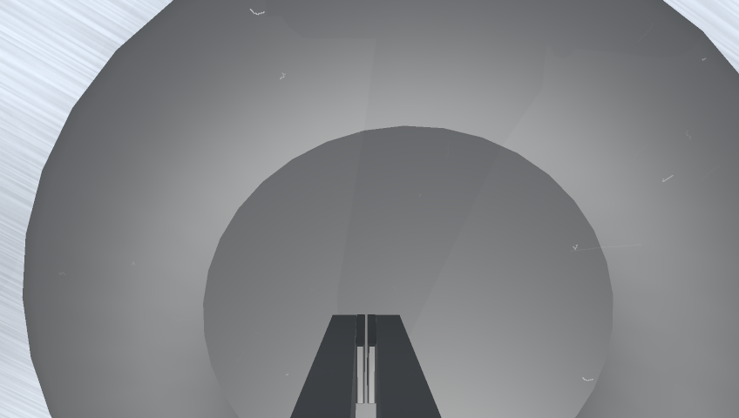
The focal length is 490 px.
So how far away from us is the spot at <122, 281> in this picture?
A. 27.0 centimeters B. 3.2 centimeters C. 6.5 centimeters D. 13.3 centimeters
D. 13.3 centimeters
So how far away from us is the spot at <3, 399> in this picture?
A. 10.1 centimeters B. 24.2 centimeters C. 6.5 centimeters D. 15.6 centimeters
D. 15.6 centimeters
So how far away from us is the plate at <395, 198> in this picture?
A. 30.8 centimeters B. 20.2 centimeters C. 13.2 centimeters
C. 13.2 centimeters
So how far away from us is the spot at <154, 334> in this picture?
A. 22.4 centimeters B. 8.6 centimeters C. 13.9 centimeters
C. 13.9 centimeters
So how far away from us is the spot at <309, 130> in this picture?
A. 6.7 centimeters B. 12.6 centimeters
B. 12.6 centimeters
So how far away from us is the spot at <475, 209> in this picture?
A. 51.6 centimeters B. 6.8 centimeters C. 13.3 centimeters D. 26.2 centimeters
C. 13.3 centimeters
